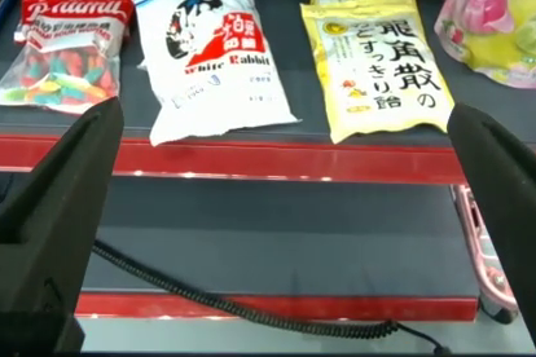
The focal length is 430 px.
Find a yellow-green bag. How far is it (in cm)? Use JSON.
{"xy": [378, 56], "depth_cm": 36.7}
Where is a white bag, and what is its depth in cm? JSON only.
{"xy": [206, 44], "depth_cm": 34.7}
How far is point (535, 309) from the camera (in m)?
0.091
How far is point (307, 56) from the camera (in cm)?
39.3
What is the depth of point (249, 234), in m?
0.608
